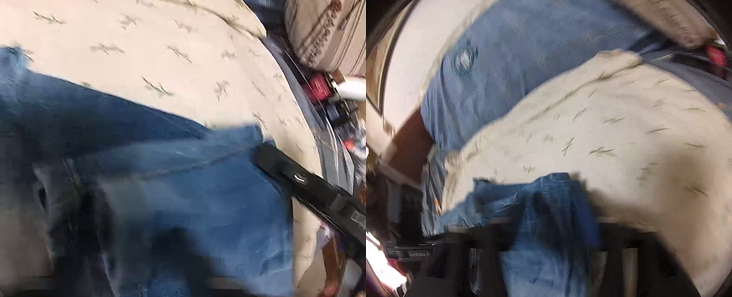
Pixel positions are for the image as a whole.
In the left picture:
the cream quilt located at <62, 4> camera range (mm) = 174
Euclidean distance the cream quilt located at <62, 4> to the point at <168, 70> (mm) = 111
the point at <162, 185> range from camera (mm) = 138
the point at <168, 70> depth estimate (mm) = 210
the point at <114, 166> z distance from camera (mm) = 125
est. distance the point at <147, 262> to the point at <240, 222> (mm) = 85
